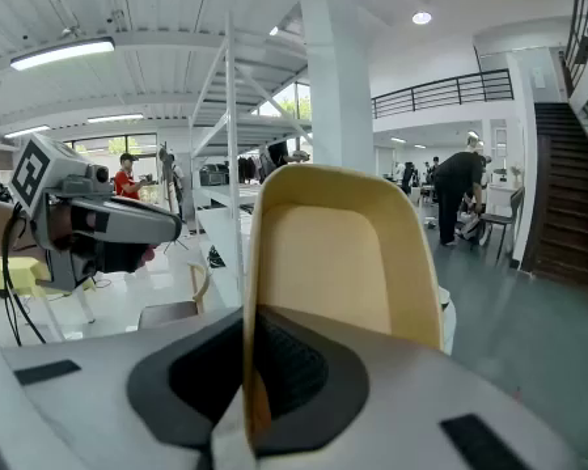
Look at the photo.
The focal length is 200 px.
How far does pixel column 252, row 60 sit from pixel column 347, row 255 in meters? Format: JSON
=> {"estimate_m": 1.301}
Give the depth of pixel column 354, row 254 relative to the camera. Answer in meters. Format: JSON
=> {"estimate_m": 0.164}
Does pixel column 333, row 37 lie beyond 1.4 meters of the camera? Format: JSON
=> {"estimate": false}
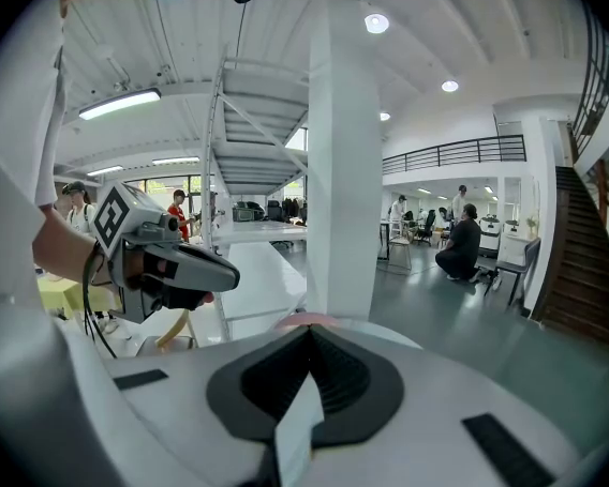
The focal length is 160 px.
How far does pixel column 434, row 153 sit from pixel column 433, row 334 in meters? Format: JSON
=> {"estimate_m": 5.662}
Give the depth of pixel column 196, row 279 relative to the camera. Answer in meters. Format: JSON
=> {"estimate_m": 0.149}
Does pixel column 434, row 153 lie beyond 3 meters of the camera? Format: JSON
=> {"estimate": true}
